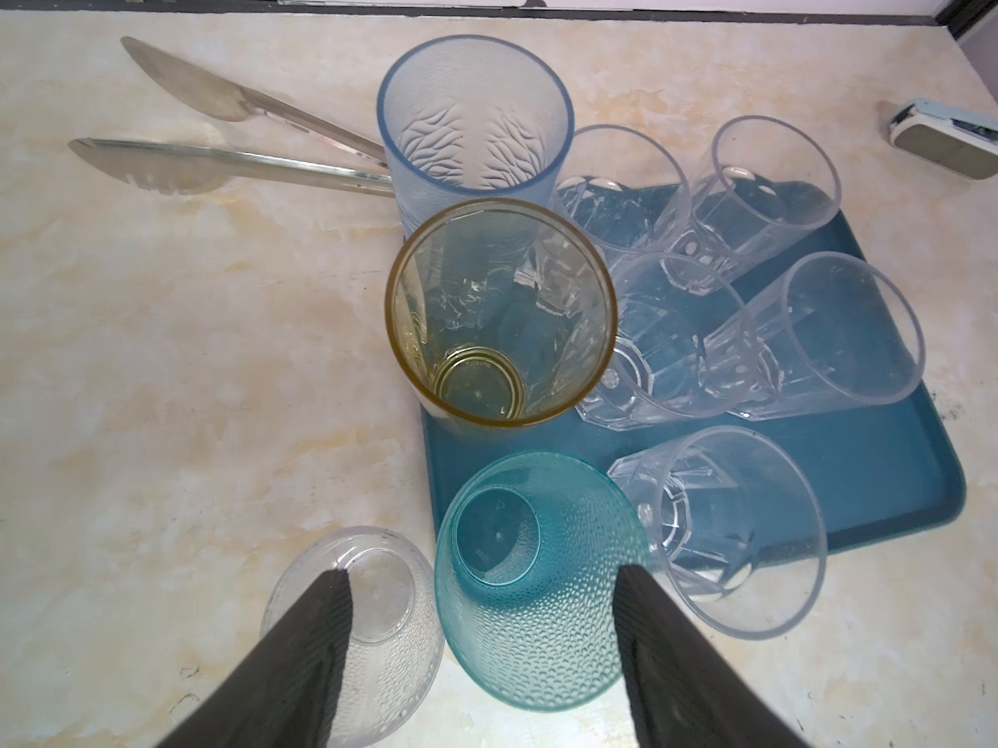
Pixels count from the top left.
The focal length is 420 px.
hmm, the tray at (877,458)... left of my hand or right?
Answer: Right
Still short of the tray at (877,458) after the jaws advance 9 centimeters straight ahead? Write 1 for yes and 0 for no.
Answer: 1
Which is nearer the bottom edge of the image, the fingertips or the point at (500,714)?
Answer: The point at (500,714)
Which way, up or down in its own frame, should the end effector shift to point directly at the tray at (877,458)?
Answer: Down
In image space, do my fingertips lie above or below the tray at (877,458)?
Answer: Below
